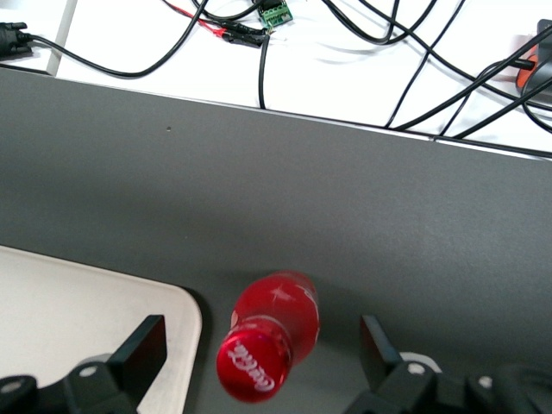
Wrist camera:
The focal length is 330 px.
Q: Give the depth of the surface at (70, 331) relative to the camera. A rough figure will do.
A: 308 millimeters.
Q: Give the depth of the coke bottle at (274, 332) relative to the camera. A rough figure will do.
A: 122 millimeters.
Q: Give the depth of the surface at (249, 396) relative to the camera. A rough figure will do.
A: 115 millimeters.
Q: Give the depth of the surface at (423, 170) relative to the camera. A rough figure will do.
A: 306 millimeters.
